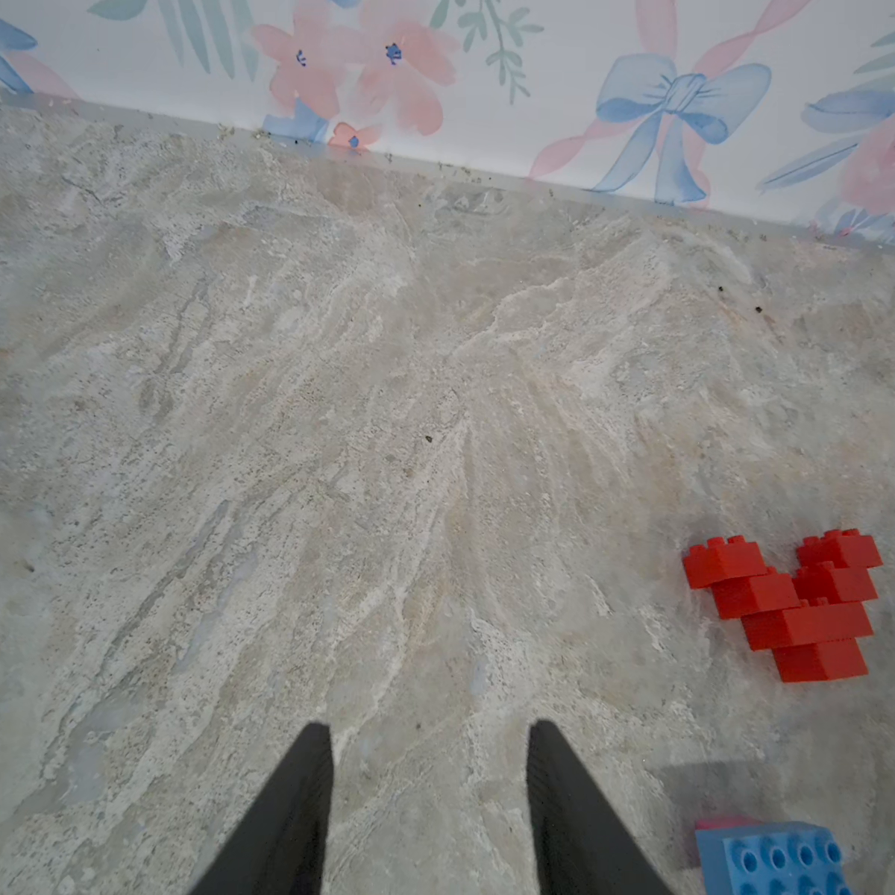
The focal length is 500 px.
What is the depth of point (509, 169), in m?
0.450
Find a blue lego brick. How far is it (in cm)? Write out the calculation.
Location: (773, 859)
Endpoints: (701, 858), (842, 858)
Apparent size = 842 − 701 = 141 px
Actual size ≈ 6.3 cm
Depth = focal length × actual size ÷ apparent size = 500 × 6.3 ÷ 141 = 22.3 cm
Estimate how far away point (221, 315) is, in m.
0.317
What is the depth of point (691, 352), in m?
0.401
